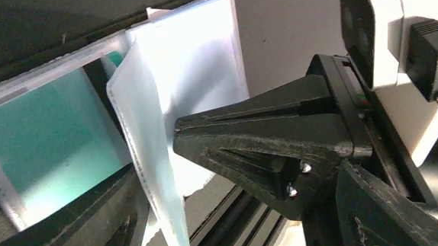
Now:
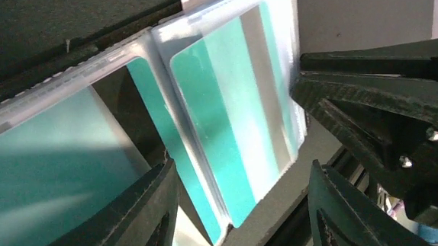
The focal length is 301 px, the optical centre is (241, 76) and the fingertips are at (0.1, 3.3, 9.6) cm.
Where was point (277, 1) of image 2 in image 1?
[220, 17]
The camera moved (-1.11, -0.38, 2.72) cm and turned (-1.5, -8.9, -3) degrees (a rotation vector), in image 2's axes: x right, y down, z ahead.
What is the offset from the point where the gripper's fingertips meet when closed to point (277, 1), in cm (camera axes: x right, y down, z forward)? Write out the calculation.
Match in image 1: (220, 17)
Lens distortion: small
Without the rotation = (220, 17) rotated by (1.5, 8.9, 3) degrees = (270, 9)
Parallax in y = 9 - 1 = 8 px, too small to triangulate
Depth ~ 13.5 cm
Right of the camera = (x - centre x) * depth / focal length = (277 - 241) * 13.5 / 301 = 1.6 cm
Down from the camera = (y - centre y) * depth / focal length = (1 - 76) * 13.5 / 301 = -3.4 cm
From the fingertips = (right, down, depth) - fingertips = (1.6, -3.4, 13.5) - (0.1, 3.3, 9.6) = (1.5, -6.7, 3.9) cm
Would closing now pinch that exact spot? no
